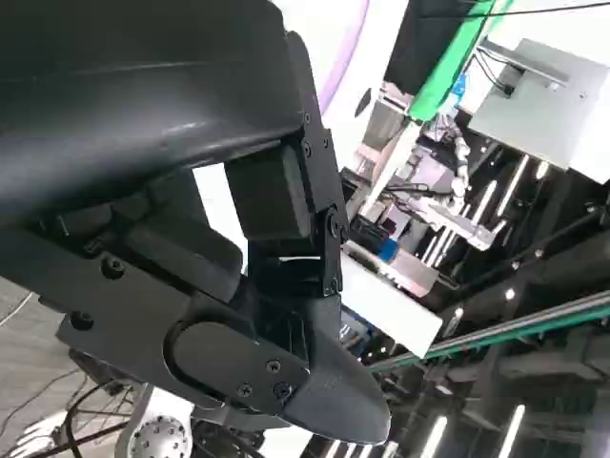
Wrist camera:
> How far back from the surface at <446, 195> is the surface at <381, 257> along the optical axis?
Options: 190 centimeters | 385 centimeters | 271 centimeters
271 centimeters
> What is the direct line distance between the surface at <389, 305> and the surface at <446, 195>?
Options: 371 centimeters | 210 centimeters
210 centimeters
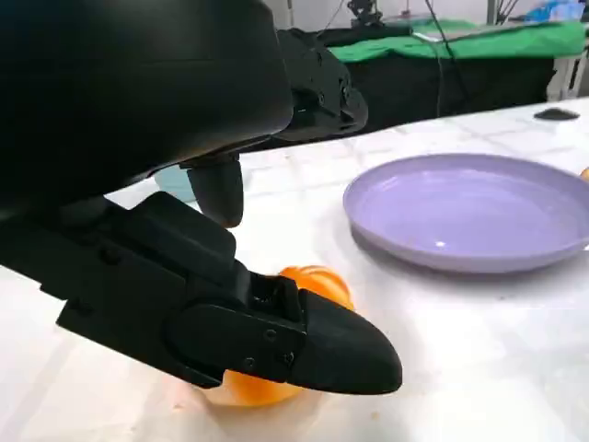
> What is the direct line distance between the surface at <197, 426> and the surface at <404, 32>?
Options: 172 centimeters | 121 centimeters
121 centimeters
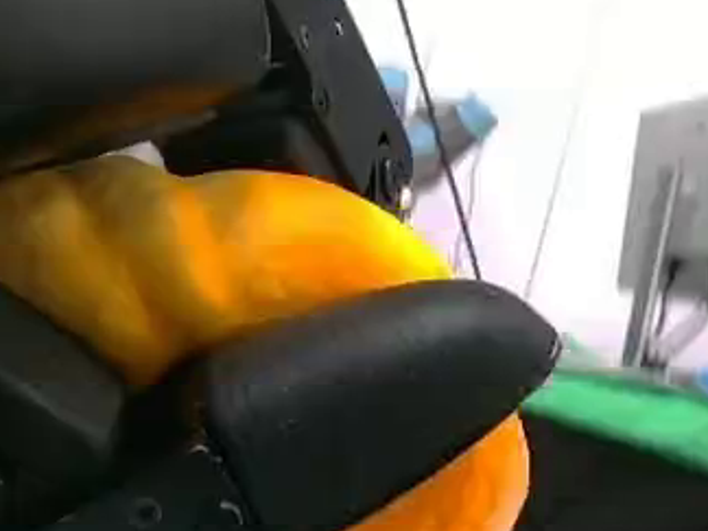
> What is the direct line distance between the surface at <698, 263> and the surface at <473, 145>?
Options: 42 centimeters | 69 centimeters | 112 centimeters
42 centimeters
